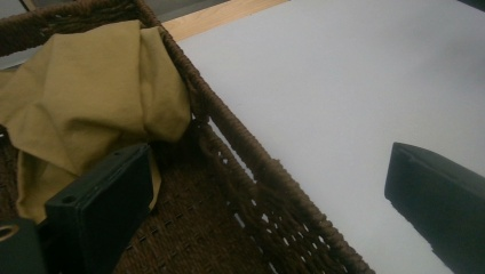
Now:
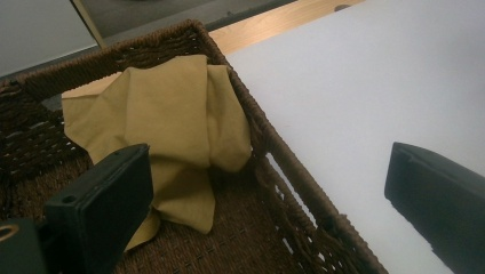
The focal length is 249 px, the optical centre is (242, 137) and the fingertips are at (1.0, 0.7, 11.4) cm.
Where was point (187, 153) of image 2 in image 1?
[116, 117]
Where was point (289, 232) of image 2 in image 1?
[235, 200]
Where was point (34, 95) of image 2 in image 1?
out of view
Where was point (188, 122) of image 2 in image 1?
[117, 85]
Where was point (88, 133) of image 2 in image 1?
[7, 107]
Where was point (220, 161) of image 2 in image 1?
[156, 128]
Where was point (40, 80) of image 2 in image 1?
out of view
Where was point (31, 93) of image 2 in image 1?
out of view
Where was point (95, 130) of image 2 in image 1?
[16, 104]
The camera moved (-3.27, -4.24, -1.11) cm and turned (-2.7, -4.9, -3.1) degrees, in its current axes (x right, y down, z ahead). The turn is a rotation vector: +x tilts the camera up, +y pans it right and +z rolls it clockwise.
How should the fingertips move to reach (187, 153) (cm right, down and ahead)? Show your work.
In image 1: (116, 117)
Lens distortion: small
With the camera's turn undone = (116, 117) rotated by (2.7, 4.9, 3.1) degrees = (143, 100)
Shift in y = 100 - 153 = -53 px
Pixels from centre = 100 - 137 = -37 px
Depth = (focal length · move down - pixels from centre · move ahead) / shift = (249 · (-4.24) - (-37) · (-1.11)) / (-53) = (-1055.76 - 41.07) / (-53) = -1096.83 / (-53) = 20.7 cm
Right of the camera = (x - centre x) · depth / focal length = (187 - 242) · 20.7 / 249 = -4.6 cm
Down from the camera = (y - centre y) · depth / focal length = (153 - 137) · 20.7 / 249 = 1.3 cm
From the fingertips = (right, down, depth) - fingertips = (-4.6, 1.3, 20.7) - (1.0, 0.7, 11.4) = (-5.6, 0.6, 9.3) cm
Between the fingers? no
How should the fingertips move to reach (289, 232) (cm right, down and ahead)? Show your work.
In image 1: (235, 200)
Lens distortion: small
With the camera's turn undone = (235, 200) rotated by (2.7, 4.9, 3.1) degrees = (253, 188)
Shift in y = 188 - 232 = -44 px
Pixels from centre = 188 - 137 = 51 px
Depth = (focal length · move down - pixels from centre · move ahead) / shift = (249 · (-4.24) - 51 · (-1.11)) / (-44) = (-1055.76 - (-56.61)) / (-44) = -999.15 / (-44) = 22.7 cm
Right of the camera = (x - centre x) · depth / focal length = (289 - 242) · 22.7 / 249 = 4.3 cm
Down from the camera = (y - centre y) · depth / focal length = (232 - 137) · 22.7 / 249 = 8.7 cm
From the fingertips = (right, down, depth) - fingertips = (4.3, 8.7, 22.7) - (1.0, 0.7, 11.4) = (3.3, 8.0, 11.3) cm
Between the fingers? no
